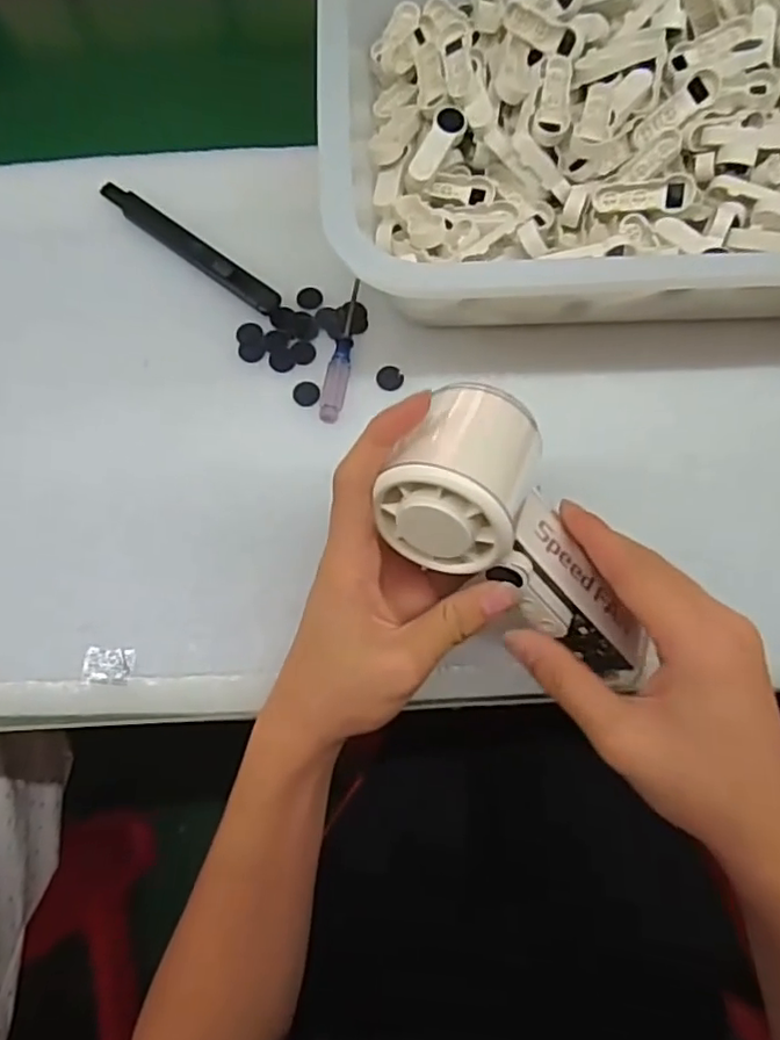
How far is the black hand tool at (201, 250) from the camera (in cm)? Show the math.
Edge pixels: (101, 186), (277, 309)
Physical size across the view ≈ 12.8 cm
Size in the image = sqrt((277 - 101)^2 + (309 - 186)^2) = 215 px
Focal length ≈ 680 px
Distance = focal length * physical size / size in the image = 680 * 12.8 / 215 = 40.5 cm
